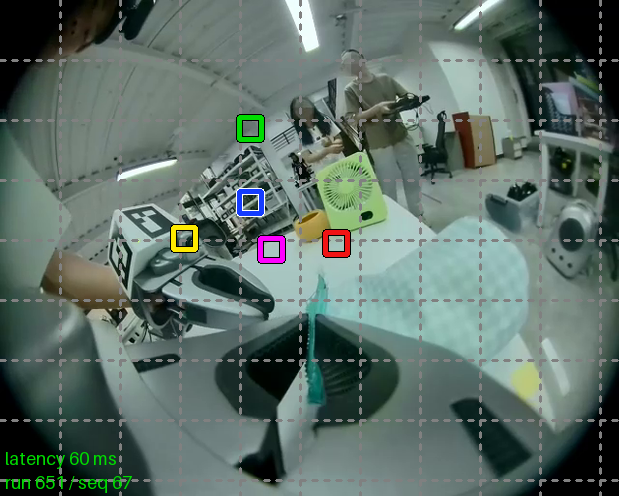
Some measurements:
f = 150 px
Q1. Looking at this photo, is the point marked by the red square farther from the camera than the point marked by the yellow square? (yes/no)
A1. yes

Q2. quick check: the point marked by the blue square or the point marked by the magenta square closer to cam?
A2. The nearer one is the point marked by the magenta square.

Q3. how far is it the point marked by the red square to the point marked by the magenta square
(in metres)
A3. Looks like 0.264 metres.

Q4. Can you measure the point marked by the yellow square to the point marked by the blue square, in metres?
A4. I get 3.437 metres.

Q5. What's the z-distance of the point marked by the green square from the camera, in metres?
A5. It's 2.672 metres away.

